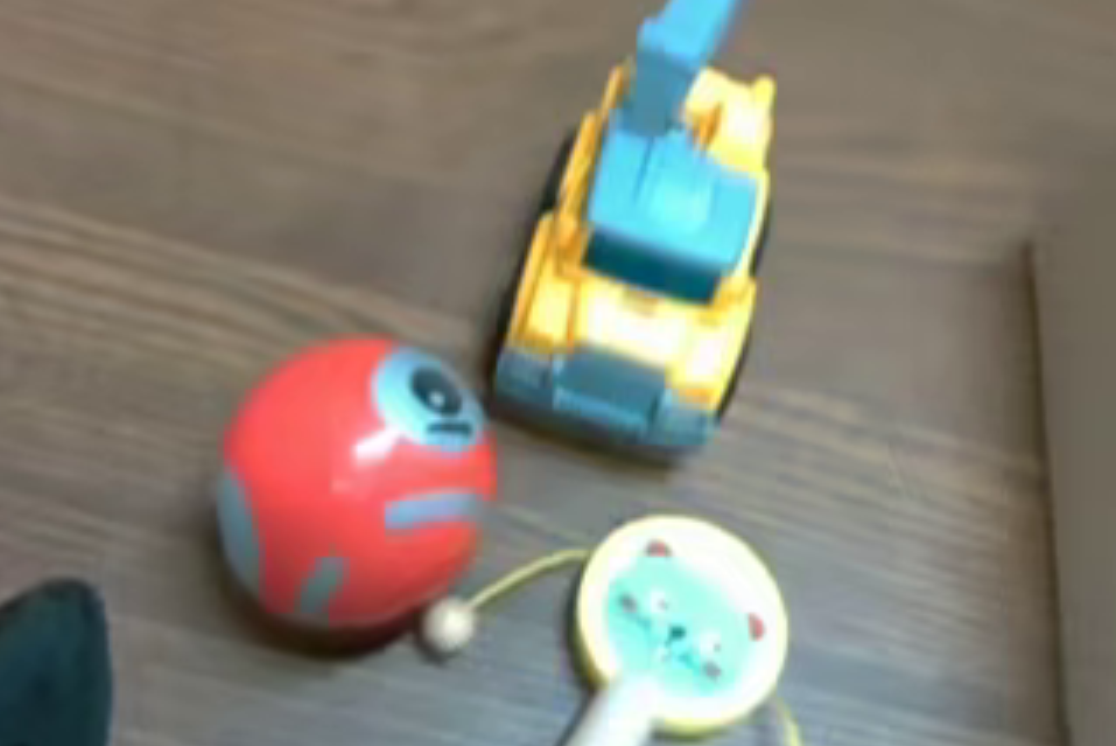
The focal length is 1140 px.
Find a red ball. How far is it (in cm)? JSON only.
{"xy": [358, 450], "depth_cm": 21.9}
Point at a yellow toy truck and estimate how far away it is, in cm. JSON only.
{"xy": [620, 341], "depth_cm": 26.8}
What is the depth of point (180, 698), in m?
0.24
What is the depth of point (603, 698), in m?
0.25
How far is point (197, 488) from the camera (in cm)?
26.5
